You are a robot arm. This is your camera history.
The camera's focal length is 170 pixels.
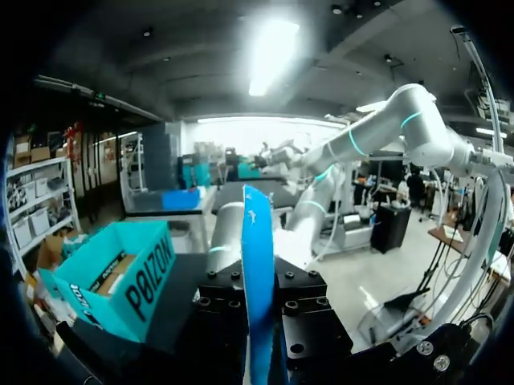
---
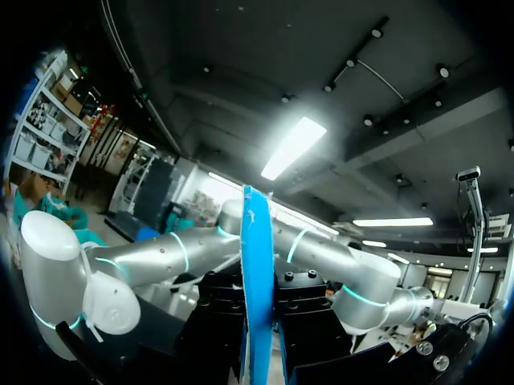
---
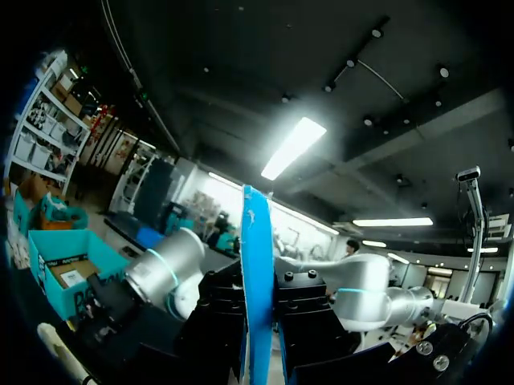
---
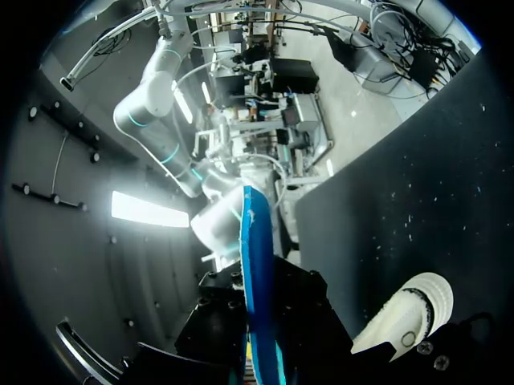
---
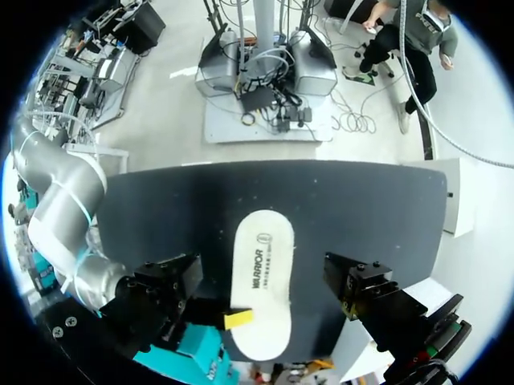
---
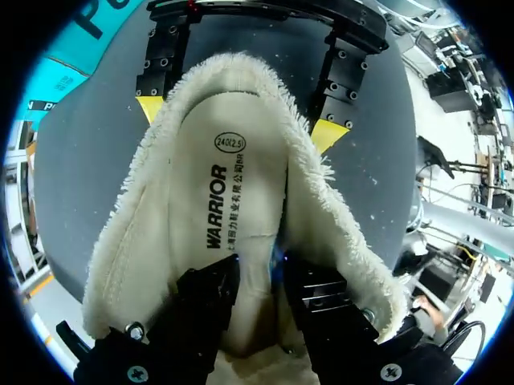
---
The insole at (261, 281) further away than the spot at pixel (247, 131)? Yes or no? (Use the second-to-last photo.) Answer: No
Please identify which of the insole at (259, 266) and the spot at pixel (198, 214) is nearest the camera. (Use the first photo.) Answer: insole at (259, 266)
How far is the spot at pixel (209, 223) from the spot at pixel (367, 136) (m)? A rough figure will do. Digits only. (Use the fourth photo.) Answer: 1.3
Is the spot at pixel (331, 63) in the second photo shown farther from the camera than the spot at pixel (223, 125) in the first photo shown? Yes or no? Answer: No
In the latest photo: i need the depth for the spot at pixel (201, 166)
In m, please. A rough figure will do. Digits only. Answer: 0.1
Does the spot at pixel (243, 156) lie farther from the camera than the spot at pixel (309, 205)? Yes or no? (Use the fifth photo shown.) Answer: Yes
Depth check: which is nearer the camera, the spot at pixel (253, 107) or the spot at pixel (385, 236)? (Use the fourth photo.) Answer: spot at pixel (385, 236)
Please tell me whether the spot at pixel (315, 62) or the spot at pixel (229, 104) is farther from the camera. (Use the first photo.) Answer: spot at pixel (229, 104)
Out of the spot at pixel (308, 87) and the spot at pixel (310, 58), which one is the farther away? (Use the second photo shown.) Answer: spot at pixel (308, 87)
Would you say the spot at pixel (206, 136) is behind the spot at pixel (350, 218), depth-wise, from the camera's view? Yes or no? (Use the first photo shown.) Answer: Yes
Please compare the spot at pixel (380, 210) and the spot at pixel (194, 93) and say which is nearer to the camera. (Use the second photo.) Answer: spot at pixel (194, 93)
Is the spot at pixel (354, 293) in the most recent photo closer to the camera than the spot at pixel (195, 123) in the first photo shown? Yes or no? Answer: Yes
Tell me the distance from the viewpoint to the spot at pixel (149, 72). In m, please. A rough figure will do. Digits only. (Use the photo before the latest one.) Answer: 1.0
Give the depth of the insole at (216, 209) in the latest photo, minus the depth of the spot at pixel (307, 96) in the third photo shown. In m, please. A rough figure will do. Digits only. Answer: -1.8
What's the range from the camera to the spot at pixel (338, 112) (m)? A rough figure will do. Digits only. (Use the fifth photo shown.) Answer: 1.0
